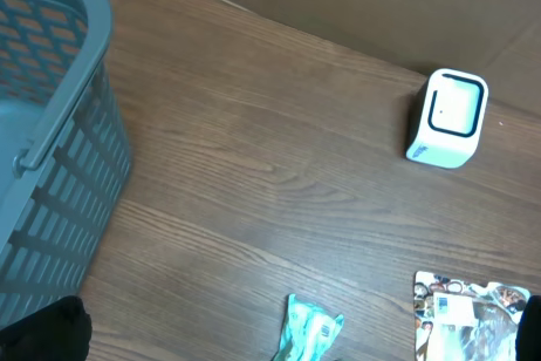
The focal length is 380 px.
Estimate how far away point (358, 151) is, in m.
0.592
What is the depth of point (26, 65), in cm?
45.5
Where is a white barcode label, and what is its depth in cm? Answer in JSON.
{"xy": [454, 306], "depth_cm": 53.0}
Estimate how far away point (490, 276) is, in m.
0.550
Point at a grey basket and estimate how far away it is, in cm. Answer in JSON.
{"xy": [25, 172], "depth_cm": 26.3}
